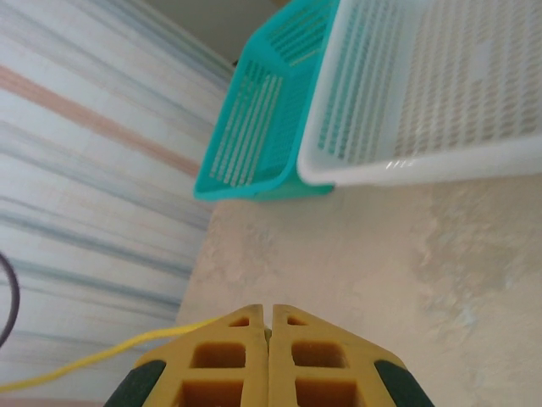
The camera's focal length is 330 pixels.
### What is the distance between pixel (17, 83) and pixel (432, 298), measured point to point in cm? Just the number.
72.5

### Which of pixel (17, 83) and pixel (409, 30) is the camera farther from?
pixel (17, 83)

### Of pixel (73, 155) and pixel (357, 288), which one is farther from the camera?
pixel (73, 155)

### distance from camera to pixel (432, 298) in cm? Just the number.
30.5

### i need the depth for pixel (454, 199)
Measure in cm. Just the number.
32.3

### Where along the depth axis is pixel (392, 315), counting from the camera in cm? Just the number.
32.8

